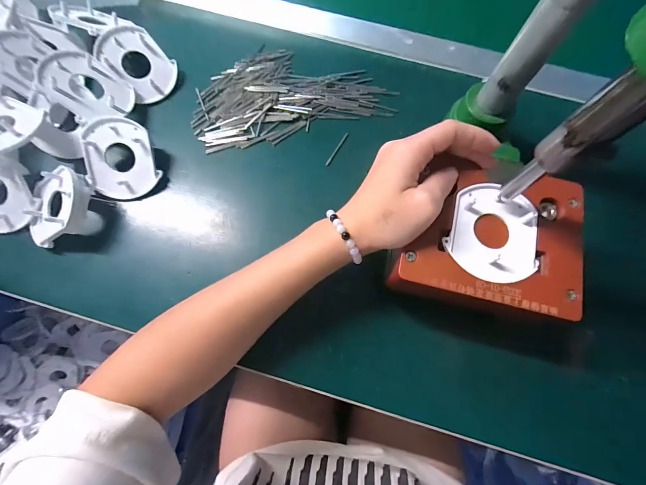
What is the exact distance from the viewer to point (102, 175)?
11.21 inches

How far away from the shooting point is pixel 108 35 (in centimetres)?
30.1

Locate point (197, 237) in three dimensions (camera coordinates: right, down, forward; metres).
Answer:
(-0.113, -0.005, 0.283)

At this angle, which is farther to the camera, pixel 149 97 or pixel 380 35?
pixel 380 35

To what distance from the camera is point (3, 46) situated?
28.6cm

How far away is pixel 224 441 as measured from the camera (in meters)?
0.434

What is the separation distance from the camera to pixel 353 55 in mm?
342

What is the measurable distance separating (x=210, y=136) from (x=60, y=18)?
18.2 centimetres

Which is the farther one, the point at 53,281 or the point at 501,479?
the point at 501,479

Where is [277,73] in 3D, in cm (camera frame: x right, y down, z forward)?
(-4.8, -18.0, 33.3)

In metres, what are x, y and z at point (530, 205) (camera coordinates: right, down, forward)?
(0.147, -0.027, 0.222)

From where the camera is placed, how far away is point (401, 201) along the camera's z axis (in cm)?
19.3

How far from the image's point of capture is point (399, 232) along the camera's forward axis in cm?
19.8

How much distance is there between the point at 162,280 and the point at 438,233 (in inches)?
9.10

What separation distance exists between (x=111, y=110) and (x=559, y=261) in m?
0.396

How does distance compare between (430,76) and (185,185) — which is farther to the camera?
(430,76)

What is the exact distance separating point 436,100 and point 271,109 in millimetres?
174

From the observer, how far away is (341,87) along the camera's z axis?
0.328 m

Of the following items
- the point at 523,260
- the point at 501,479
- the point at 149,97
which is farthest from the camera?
the point at 501,479

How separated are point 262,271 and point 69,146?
257 mm

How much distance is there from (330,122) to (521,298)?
23.0 centimetres

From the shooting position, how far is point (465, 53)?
34.8 cm

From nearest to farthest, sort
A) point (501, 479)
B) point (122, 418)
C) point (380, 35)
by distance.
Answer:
point (122, 418) → point (380, 35) → point (501, 479)
